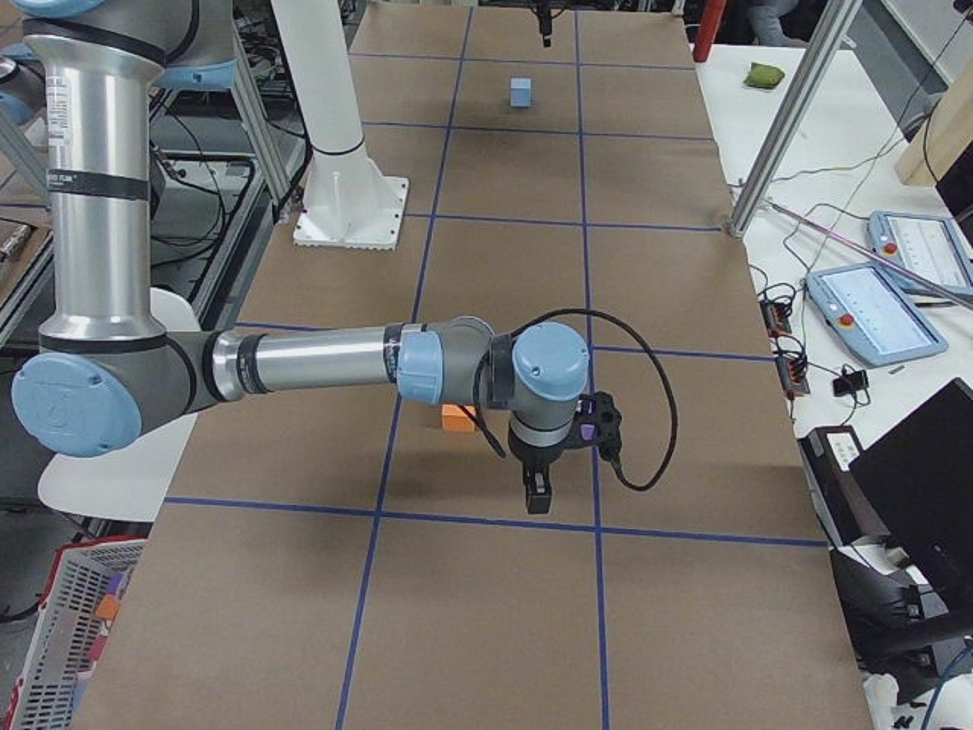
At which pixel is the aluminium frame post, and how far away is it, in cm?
(830, 28), 101.8 cm
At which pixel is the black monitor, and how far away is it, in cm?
(903, 598), 98.7 cm
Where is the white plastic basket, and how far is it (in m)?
(67, 625), 1.566 m
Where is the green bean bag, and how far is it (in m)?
(762, 75), 2.018 m
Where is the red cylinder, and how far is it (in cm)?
(709, 25), 202.5 cm
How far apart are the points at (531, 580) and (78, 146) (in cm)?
85.6
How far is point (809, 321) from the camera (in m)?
1.41
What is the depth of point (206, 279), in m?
2.31
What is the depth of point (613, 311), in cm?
130.6
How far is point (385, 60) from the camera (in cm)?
194.6
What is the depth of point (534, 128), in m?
1.71
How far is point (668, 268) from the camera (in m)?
1.38
